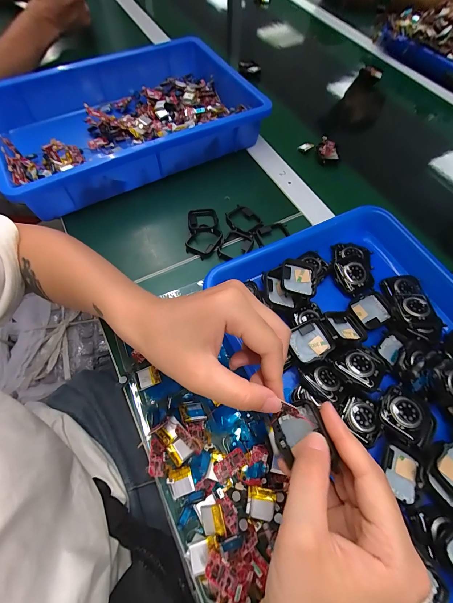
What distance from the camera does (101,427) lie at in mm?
416

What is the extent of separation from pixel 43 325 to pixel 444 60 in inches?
46.46

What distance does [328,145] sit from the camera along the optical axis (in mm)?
442

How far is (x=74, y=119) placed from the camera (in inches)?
20.39

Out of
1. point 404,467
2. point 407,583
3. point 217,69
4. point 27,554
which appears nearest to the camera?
point 407,583

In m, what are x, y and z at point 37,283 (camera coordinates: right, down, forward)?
(-0.187, -0.017, 0.276)

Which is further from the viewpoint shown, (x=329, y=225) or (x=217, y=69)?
(x=217, y=69)

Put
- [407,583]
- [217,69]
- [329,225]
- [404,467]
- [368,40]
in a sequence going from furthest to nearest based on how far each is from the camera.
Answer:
[368,40] → [217,69] → [329,225] → [404,467] → [407,583]

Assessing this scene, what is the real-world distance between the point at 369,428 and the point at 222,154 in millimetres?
408

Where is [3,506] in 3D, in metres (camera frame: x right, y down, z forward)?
(-0.150, 0.138, 0.187)

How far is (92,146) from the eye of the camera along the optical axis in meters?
0.459

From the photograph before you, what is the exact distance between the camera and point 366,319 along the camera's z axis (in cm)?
29.3

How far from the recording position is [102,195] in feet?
1.303

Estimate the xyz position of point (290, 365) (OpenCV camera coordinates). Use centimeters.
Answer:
(6.2, 6.2, 26.6)

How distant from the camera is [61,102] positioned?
0.491 meters

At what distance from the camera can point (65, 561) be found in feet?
0.748

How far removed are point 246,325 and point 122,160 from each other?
0.974ft

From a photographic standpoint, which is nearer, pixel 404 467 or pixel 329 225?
pixel 404 467

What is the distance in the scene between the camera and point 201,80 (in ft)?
1.615

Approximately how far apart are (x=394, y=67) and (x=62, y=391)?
0.941 m

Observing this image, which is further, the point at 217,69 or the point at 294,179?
the point at 217,69

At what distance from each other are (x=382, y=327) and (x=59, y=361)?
0.833 metres

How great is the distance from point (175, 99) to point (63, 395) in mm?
531
